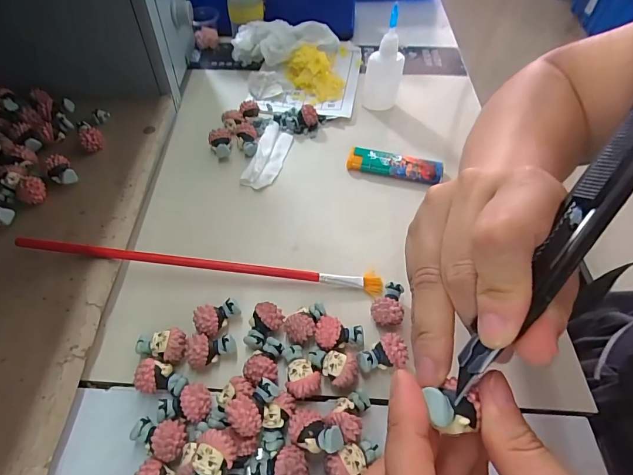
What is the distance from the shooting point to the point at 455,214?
15.6 centimetres

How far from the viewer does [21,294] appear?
0.233 m

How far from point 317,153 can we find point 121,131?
17.7 centimetres

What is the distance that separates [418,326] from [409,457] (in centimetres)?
5.0

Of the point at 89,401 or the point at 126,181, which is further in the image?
the point at 126,181

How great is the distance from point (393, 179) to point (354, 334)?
0.483ft

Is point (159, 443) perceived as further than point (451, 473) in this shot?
Yes

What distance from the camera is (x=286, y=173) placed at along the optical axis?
12.93 inches

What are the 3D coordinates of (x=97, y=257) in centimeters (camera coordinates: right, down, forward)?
(-15.0, 1.4, 24.8)

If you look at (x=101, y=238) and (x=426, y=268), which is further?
(x=101, y=238)

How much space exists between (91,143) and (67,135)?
3.9 cm

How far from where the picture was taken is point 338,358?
22.0cm

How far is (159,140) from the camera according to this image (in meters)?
0.323

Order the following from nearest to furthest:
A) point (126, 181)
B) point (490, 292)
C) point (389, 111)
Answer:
1. point (490, 292)
2. point (126, 181)
3. point (389, 111)

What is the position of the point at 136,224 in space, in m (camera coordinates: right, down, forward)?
(-0.135, -0.010, 0.275)

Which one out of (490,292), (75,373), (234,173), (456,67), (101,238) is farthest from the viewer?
(456,67)

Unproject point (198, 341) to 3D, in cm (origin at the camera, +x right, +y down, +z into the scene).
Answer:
(-7.0, 6.2, 22.0)

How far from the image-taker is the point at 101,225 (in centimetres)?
26.6

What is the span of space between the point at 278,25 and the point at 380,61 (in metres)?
0.138

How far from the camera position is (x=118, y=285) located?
248 mm

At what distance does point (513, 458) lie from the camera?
12.6 cm

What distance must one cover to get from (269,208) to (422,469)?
226mm

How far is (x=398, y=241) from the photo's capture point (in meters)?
0.280
